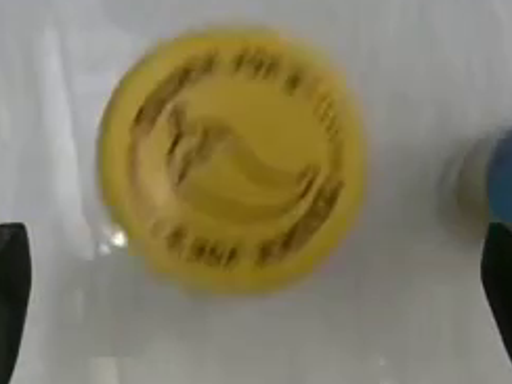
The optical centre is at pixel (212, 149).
Identify the yellow-lid spice jar and give its position relative to the camera as x, y, z in inches, using the axes x right, y down, z forward.
=> (0.2, 0.1, 4.6)
